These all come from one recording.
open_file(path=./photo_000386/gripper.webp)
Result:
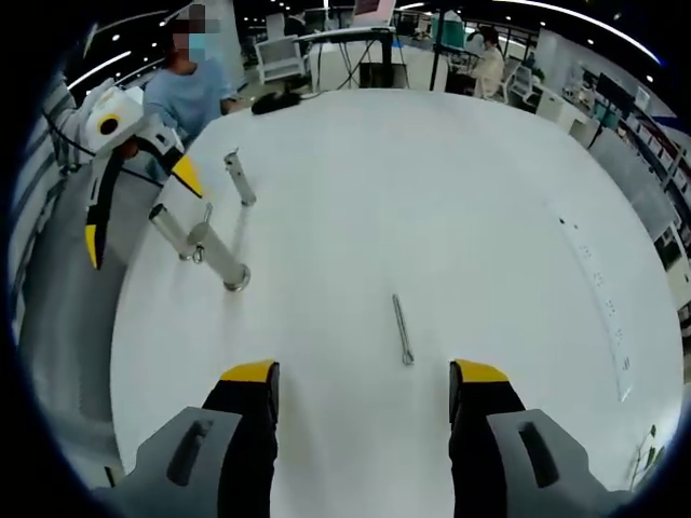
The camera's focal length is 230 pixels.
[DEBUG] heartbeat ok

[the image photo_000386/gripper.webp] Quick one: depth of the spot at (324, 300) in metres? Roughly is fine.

Roughly 0.17 metres

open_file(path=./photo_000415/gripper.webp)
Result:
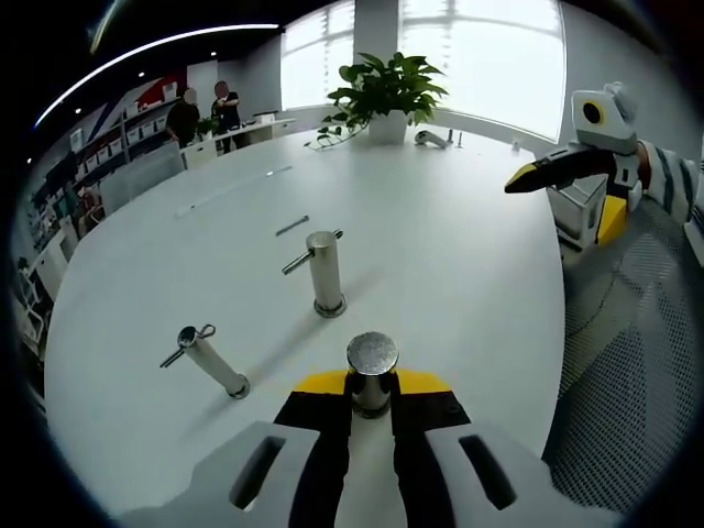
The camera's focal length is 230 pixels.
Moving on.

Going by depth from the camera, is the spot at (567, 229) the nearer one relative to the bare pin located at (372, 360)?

No

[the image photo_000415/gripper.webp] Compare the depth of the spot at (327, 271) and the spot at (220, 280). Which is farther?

The spot at (220, 280)

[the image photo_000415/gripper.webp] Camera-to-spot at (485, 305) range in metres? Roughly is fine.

Roughly 0.19 metres

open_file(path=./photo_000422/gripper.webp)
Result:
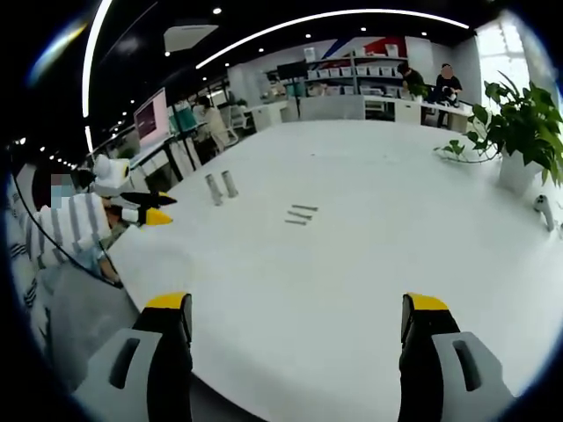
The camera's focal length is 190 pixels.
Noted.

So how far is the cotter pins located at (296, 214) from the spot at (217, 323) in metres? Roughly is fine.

Roughly 0.23 metres

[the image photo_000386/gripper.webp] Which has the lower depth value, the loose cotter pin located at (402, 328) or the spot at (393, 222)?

The loose cotter pin located at (402, 328)

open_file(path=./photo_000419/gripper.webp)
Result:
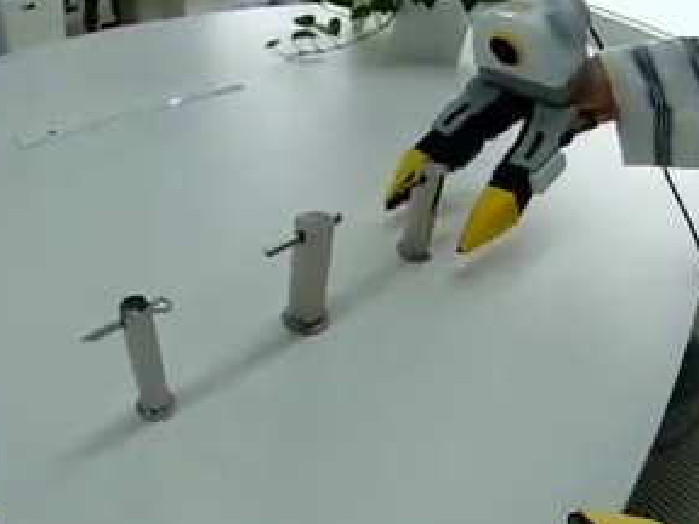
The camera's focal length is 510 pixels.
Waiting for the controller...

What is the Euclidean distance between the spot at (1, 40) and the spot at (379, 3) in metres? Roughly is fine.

Roughly 0.78 metres

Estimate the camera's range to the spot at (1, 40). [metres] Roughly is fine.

Roughly 0.84 metres

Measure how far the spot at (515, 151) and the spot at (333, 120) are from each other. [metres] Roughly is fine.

Roughly 0.27 metres

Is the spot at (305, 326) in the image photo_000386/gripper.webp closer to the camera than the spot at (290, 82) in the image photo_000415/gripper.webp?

Yes

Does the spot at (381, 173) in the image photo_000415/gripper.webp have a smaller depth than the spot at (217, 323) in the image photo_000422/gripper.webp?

No

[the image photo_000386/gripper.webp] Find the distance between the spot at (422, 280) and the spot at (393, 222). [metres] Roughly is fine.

Roughly 0.06 metres

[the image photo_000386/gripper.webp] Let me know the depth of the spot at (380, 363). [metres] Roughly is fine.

Roughly 0.14 metres

